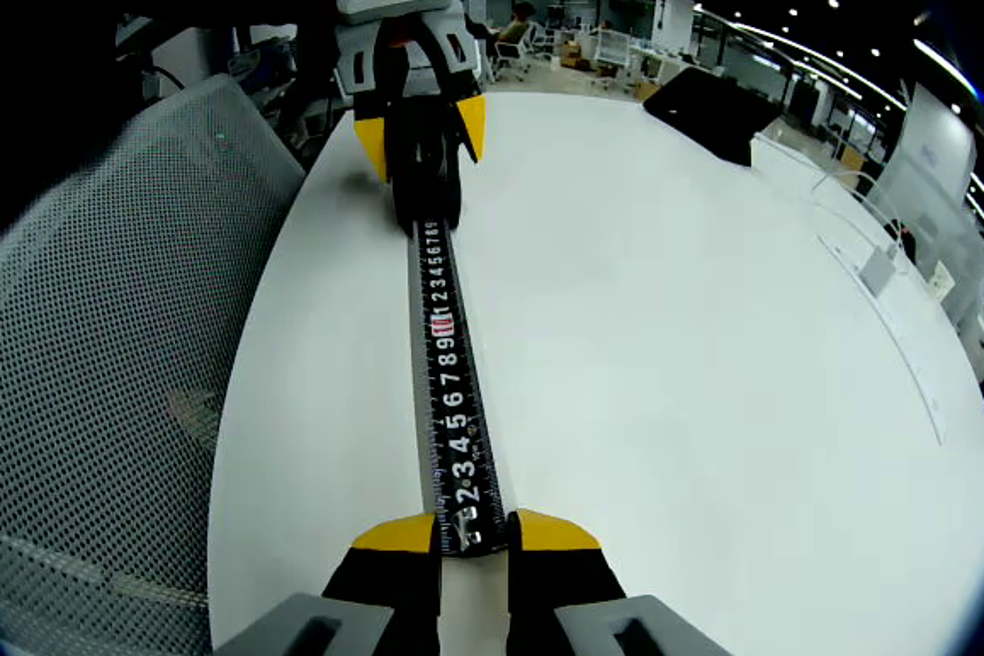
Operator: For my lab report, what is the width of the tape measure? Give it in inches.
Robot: 0.9
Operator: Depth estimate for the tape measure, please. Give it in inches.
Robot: 4.5
